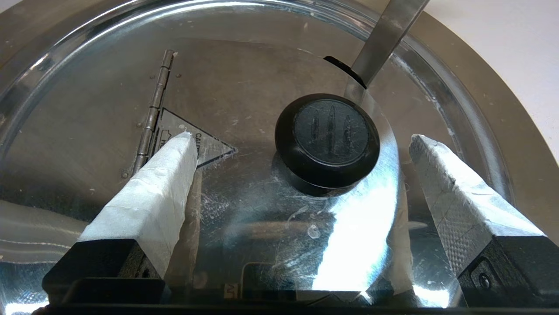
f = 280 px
how far between the ladle handle and the black knob
Measure in centimeters. Tell me briefly. Answer: Straight line: 6.9 cm.
Give me the width of the black knob, please. Measure in centimeters. Tell me briefly. Answer: 4.3 cm or so.
